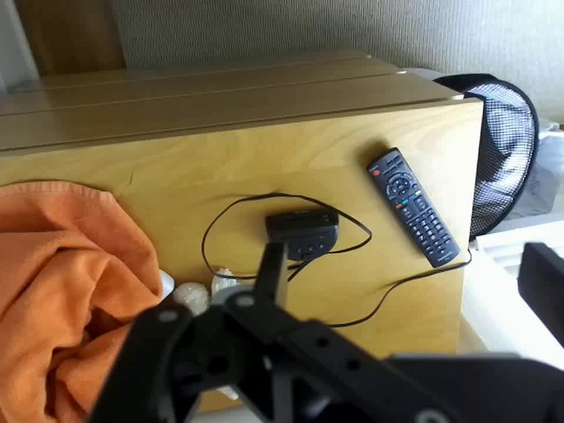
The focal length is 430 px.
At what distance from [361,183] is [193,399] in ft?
1.651

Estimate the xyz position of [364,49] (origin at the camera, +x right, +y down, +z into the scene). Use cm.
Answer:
(23.2, -45.6, 119.6)

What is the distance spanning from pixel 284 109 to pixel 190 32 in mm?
672

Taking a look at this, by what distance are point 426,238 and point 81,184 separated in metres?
0.463

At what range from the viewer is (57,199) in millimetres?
547

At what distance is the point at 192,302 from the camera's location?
60.1 cm

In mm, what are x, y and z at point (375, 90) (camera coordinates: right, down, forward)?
(146, -189, 664)

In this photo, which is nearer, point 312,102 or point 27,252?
point 27,252

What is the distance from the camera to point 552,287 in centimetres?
13.0

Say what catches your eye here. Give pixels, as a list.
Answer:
- mesh basket [500,155]

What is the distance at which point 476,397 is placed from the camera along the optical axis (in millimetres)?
81

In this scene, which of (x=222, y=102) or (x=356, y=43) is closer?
(x=222, y=102)

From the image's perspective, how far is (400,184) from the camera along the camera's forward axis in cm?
57.1

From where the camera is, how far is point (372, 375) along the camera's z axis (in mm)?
80

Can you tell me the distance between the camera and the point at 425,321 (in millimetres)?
718

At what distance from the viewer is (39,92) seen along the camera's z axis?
95.0 centimetres

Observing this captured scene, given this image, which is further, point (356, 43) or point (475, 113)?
point (356, 43)

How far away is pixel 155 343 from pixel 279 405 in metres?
0.031
